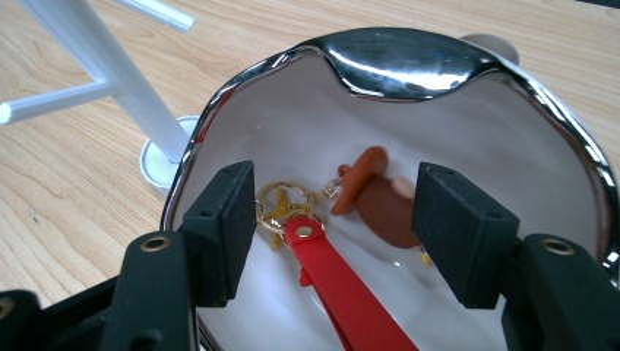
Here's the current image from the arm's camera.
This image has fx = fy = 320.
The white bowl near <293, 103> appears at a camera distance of 13.3 cm.
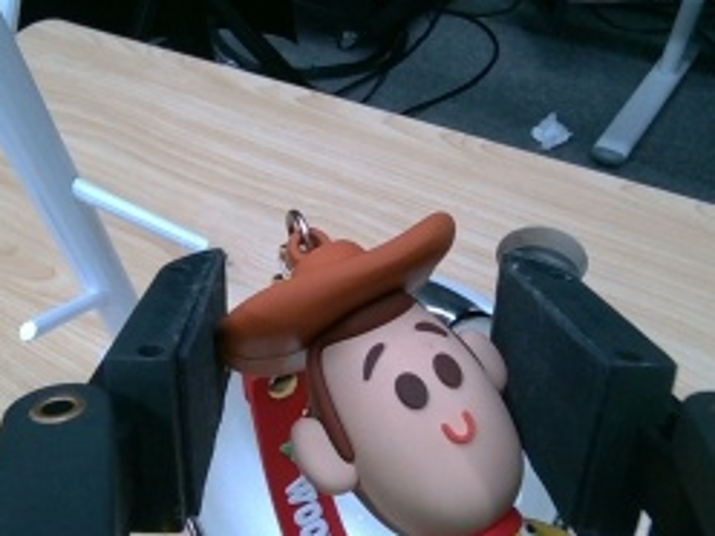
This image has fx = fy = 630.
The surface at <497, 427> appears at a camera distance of 8.7 cm.
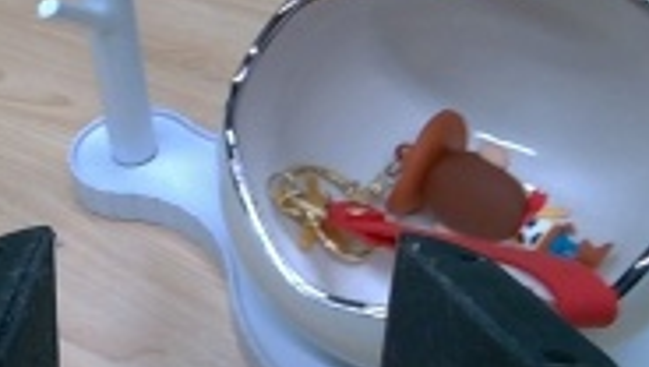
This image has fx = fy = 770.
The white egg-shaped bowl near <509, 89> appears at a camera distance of 28.0 cm.
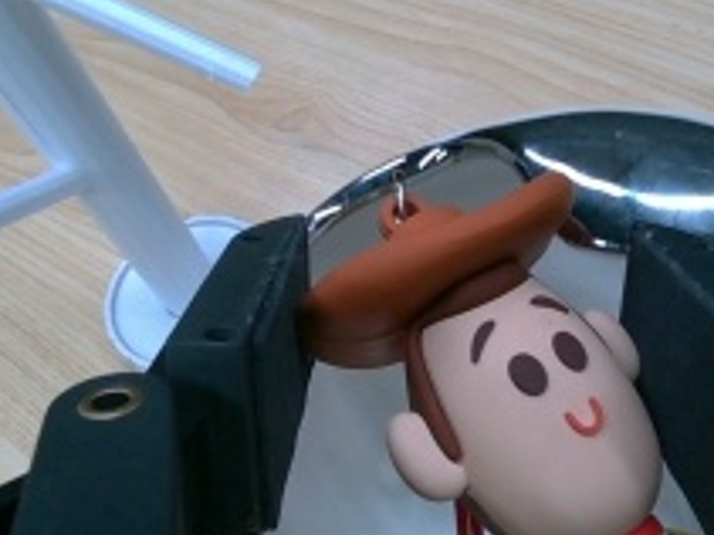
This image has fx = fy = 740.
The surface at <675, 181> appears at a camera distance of 10.5 cm.
